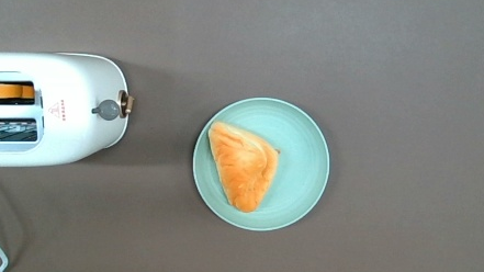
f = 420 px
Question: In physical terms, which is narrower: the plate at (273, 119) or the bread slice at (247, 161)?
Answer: bread slice

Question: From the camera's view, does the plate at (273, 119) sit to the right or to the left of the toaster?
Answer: right

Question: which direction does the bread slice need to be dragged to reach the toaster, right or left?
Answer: left

